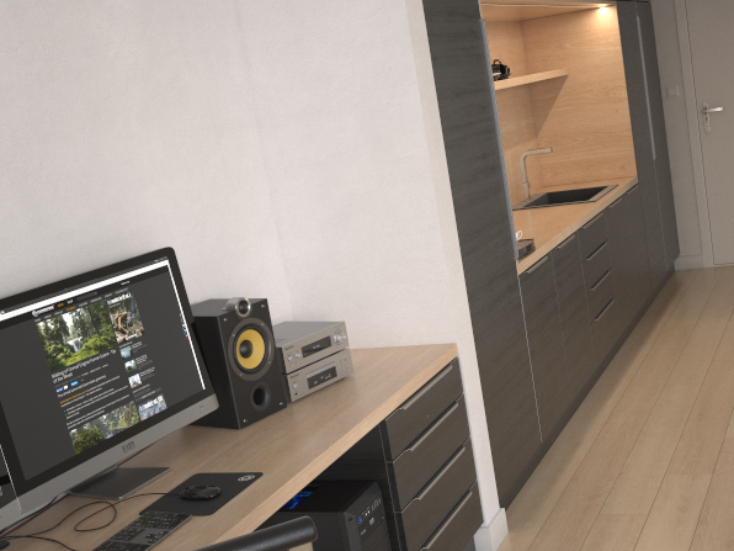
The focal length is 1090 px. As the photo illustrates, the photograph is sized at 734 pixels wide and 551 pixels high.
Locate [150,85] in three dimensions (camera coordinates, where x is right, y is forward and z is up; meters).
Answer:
(-0.62, 3.21, 0.55)

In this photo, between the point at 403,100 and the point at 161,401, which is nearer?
the point at 161,401

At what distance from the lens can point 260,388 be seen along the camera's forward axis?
3.11 m

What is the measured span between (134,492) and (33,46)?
1135mm

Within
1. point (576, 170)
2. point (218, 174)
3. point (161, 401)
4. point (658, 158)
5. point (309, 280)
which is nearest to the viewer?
point (161, 401)

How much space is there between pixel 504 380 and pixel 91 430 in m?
1.81

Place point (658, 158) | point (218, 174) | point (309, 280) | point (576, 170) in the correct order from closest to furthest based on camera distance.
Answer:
1. point (218, 174)
2. point (309, 280)
3. point (576, 170)
4. point (658, 158)

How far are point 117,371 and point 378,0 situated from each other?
58.2 inches

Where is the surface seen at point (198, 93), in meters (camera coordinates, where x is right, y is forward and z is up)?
(-0.52, 3.43, 0.57)

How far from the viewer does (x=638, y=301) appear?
6314 millimetres

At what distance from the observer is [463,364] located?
3638 millimetres

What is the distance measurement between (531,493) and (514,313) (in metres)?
0.70

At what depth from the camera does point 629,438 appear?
459 centimetres

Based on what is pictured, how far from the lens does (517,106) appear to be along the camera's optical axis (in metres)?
6.46

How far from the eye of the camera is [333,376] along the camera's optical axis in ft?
11.0

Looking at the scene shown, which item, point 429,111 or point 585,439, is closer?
point 429,111

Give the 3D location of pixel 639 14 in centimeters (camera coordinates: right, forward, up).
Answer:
(178, 706, 170)

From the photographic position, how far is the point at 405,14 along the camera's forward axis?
3432mm

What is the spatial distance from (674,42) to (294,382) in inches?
206

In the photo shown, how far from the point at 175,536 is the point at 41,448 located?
40 cm

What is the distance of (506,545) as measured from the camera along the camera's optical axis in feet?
12.3

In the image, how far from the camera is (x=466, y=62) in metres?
3.91
